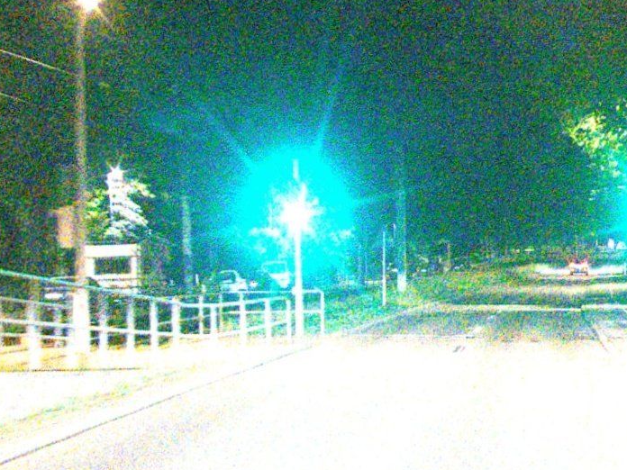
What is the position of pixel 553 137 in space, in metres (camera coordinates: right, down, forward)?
(9.06, -3.55, 54.44)

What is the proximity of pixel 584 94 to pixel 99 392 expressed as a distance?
125 feet

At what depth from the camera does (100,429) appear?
561 inches

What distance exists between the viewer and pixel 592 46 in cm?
5510

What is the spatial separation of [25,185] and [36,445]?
110ft

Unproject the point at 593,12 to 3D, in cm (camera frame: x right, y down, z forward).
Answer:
(1032, -788, 5318)

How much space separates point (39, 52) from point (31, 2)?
4.61ft

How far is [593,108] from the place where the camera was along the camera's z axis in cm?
5118

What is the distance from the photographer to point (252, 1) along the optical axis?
221 feet

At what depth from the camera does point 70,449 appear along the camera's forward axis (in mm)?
12716

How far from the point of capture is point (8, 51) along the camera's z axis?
4307 cm

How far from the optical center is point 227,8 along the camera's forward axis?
221 feet

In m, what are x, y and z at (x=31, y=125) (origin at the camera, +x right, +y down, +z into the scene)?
(-8.12, -3.03, 44.06)

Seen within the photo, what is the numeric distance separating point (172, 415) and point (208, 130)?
5062cm

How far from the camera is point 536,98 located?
5475 centimetres

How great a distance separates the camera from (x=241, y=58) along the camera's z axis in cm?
6556
